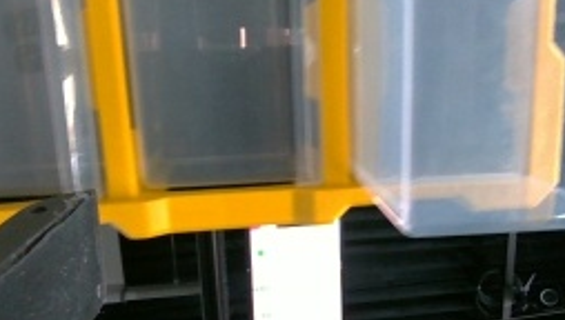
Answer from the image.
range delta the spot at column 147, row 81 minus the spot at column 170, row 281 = -64.1 in.
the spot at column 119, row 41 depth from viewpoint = 7.9 in.
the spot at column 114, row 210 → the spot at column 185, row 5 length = 3.6 in.
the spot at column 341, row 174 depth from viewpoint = 8.5 in.
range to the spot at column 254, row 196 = 8.4 in.
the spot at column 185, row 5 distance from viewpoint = 8.0 in.
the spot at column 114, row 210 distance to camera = 8.0 in.
